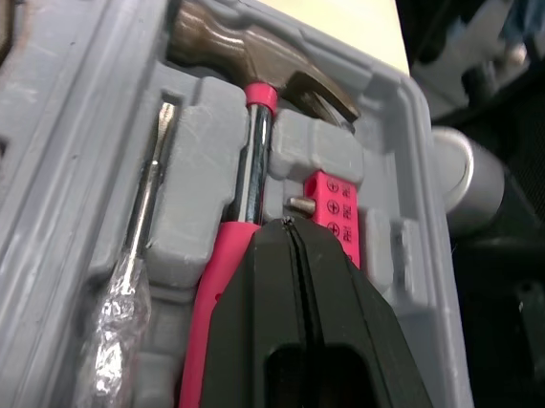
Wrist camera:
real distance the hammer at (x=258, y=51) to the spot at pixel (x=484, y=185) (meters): 0.218
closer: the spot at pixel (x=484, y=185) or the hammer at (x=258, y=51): hammer at (x=258, y=51)
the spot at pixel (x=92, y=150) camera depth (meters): 0.089
